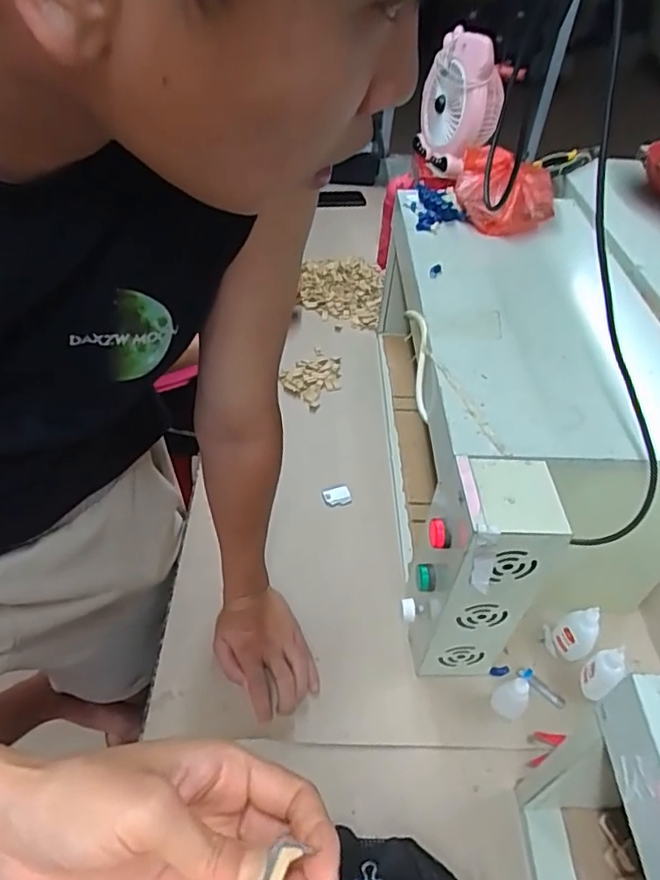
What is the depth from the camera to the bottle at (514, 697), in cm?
61.6
